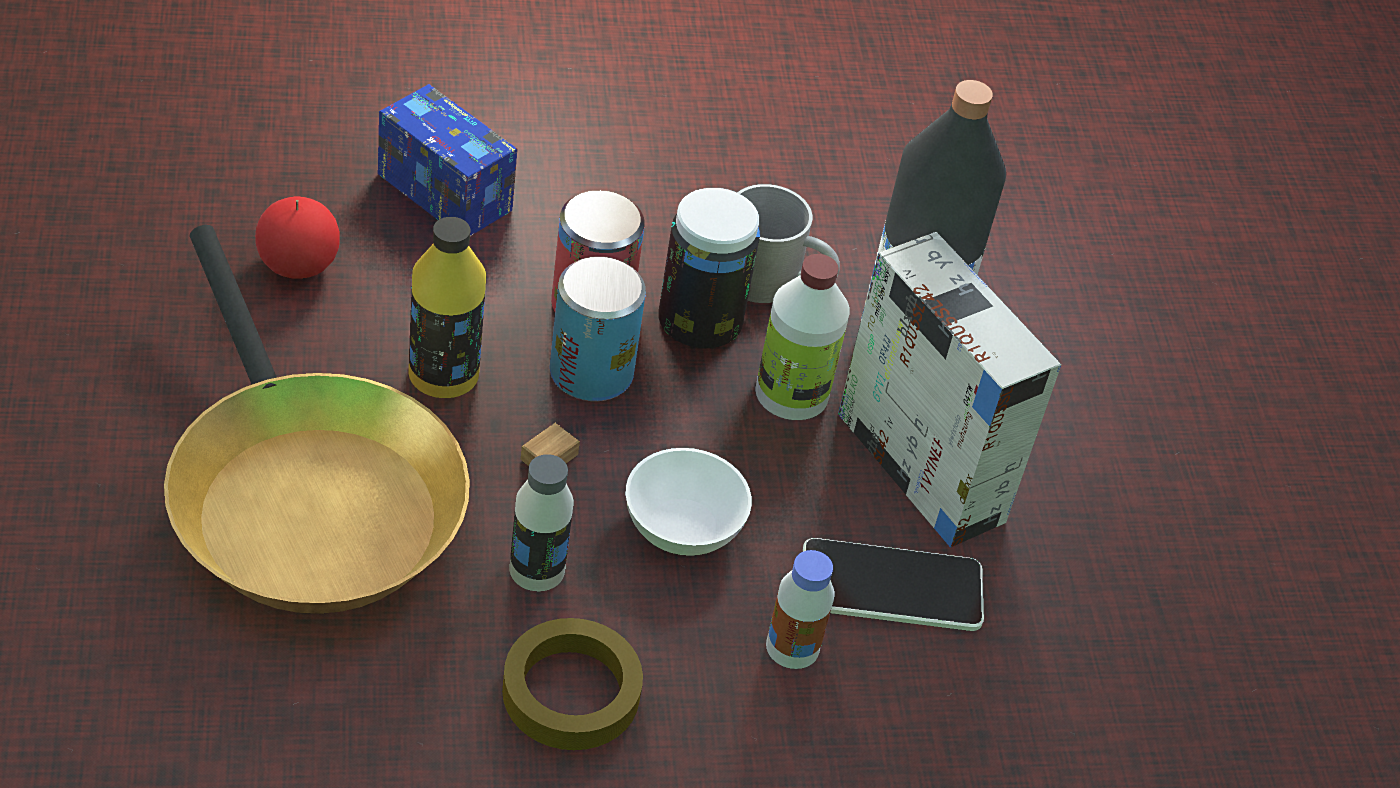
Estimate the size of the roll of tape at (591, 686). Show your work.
Real size ≈ 10.5 cm
Endpoints: (504, 672), (640, 695)
Apparent size = √((640 - 504)² + (695 - 672)²) = 138 px
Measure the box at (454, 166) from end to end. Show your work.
Real size ≈ 15.1 cm
Endpoints: (379, 111), (512, 209)
Apparent size = √((512 - 379)² + (209 - 111)²) = 165 px
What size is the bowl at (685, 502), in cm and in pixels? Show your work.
Real size ≈ 10.2 cm
Endpoints: (627, 502), (751, 502)
Apparent size = 751 - 627 = 124 px
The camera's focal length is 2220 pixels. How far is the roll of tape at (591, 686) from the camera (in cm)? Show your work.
Depth = focal length · real size / apparent size = 2220 · 10.5 / 138 = 168.9 cm
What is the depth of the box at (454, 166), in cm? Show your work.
Depth = focal length · real size / apparent size = 2220 · 15.1 / 165 = 203.2 cm
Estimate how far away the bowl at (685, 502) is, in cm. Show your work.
Depth = focal length · real size / apparent size = 2220 · 10.2 / 124 = 182.6 cm
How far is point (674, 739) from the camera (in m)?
1.699
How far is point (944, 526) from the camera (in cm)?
186.0
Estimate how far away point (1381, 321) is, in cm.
212.3
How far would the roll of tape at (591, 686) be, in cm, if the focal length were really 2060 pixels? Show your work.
Depth = focal length · real size / apparent size = 2060 · 10.5 / 138 = 156.7 cm
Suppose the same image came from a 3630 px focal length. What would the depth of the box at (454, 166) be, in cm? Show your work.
Depth = focal length · real size / apparent size = 3630 · 15.1 / 165 = 332.2 cm
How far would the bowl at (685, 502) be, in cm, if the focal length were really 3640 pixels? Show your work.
Depth = focal length · real size / apparent size = 3640 · 10.2 / 124 = 299.4 cm
